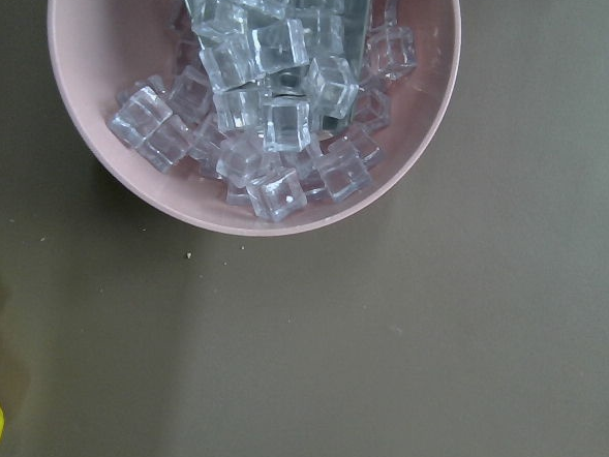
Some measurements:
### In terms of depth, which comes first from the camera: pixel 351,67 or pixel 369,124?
pixel 351,67

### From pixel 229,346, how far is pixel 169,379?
approximately 5 cm

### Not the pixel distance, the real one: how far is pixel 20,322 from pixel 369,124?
approximately 27 cm

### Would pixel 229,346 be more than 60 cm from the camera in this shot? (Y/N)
N

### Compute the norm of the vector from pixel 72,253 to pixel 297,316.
approximately 16 cm

